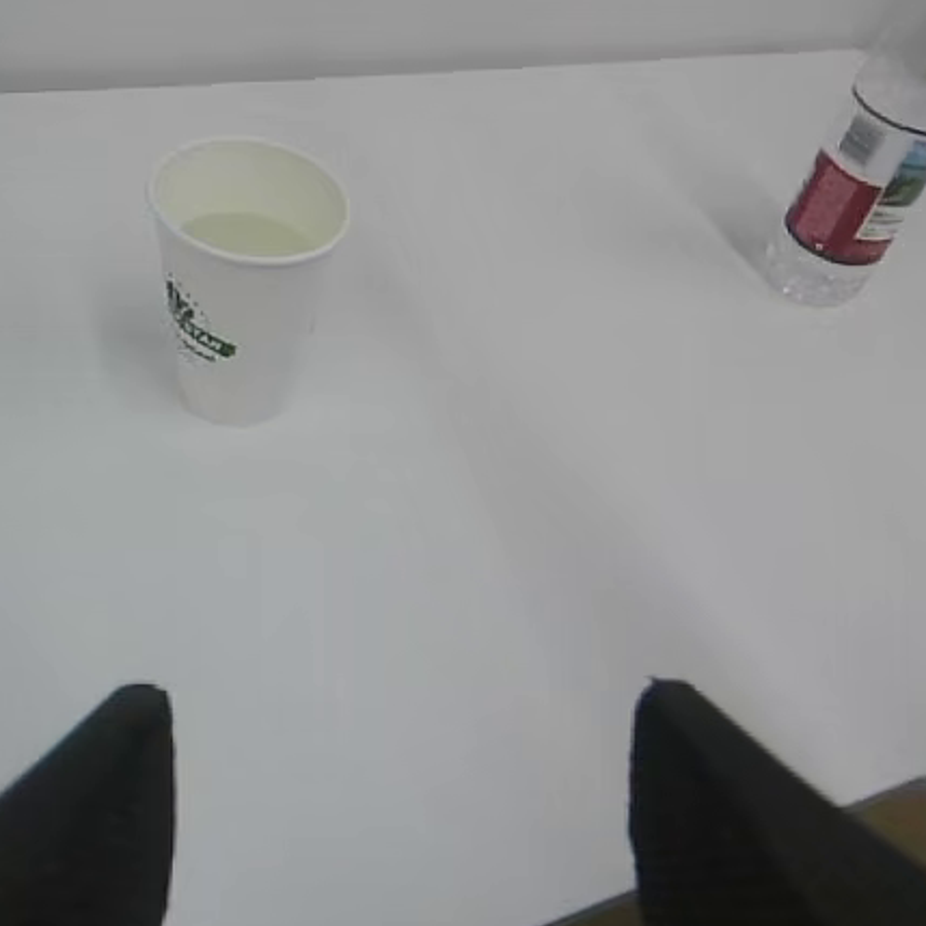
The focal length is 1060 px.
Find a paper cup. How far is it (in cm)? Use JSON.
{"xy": [251, 216], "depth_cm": 50.1}
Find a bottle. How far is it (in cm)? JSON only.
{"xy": [881, 156], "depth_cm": 59.4}
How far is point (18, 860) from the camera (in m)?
0.083
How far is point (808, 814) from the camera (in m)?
0.089
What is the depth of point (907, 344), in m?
0.654
